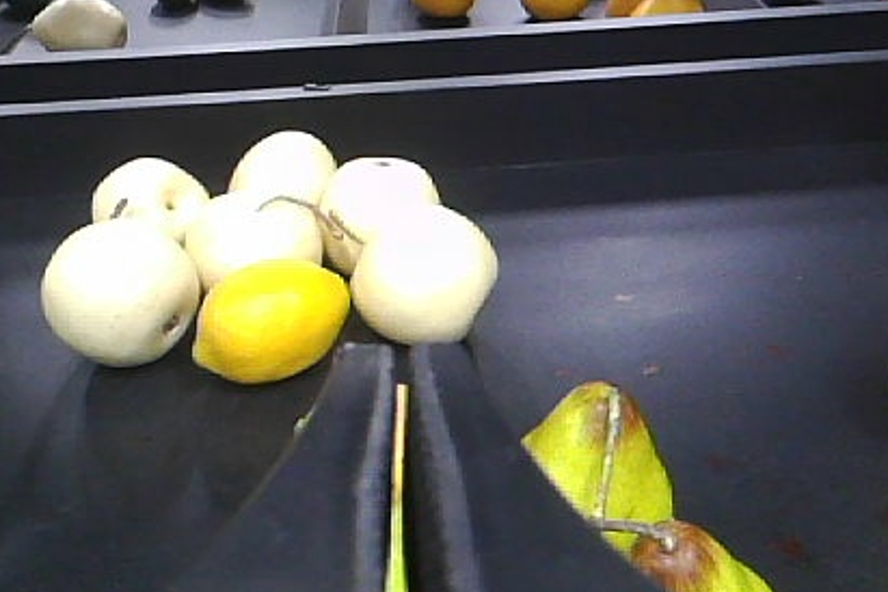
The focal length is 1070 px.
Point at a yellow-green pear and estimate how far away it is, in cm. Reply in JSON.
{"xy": [597, 448], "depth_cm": 42.7}
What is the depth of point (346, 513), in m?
0.081
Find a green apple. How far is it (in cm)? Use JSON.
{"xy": [122, 286], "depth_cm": 58.9}
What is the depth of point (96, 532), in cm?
50.1
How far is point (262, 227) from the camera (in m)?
0.641
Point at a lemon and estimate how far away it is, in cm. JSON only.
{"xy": [275, 314], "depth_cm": 57.8}
